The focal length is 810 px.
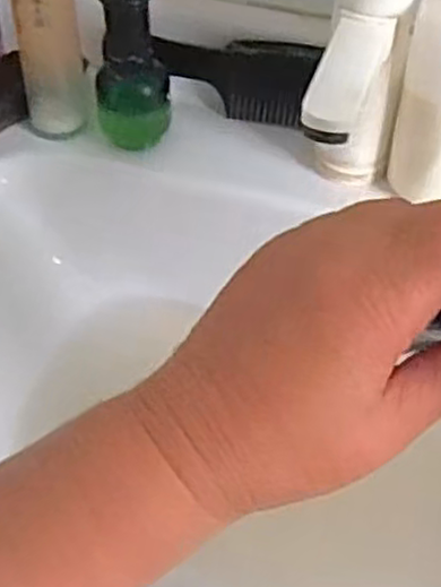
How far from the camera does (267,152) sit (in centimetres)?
56.4

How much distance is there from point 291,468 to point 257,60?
39.3cm

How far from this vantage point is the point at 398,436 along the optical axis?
0.251 meters

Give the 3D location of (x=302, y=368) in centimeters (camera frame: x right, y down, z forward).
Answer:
(2.4, 2.1, 23.3)

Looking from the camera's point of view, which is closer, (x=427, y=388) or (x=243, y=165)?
(x=427, y=388)

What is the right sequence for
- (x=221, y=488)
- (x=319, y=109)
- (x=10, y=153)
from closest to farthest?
(x=221, y=488) < (x=319, y=109) < (x=10, y=153)

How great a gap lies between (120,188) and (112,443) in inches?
13.18

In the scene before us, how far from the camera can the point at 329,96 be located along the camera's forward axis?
16.18 inches

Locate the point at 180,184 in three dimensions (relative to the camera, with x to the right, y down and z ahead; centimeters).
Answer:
(-2.8, -7.6, 56.3)

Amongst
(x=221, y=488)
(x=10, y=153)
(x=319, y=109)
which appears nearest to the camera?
(x=221, y=488)

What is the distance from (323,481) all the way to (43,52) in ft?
1.244

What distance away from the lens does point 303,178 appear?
55.7cm

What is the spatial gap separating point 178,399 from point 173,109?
1.182 feet

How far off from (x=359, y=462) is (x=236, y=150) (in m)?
0.352

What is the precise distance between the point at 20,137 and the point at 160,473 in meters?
0.379

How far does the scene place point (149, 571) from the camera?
0.245 metres

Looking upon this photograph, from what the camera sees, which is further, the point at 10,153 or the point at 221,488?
the point at 10,153

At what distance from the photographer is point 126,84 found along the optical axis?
519 millimetres

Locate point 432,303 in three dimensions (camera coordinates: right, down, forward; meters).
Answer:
(0.062, 0.003, 0.234)

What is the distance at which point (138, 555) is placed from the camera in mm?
240

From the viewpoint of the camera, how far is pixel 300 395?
0.758 feet

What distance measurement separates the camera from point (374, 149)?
51.9 centimetres
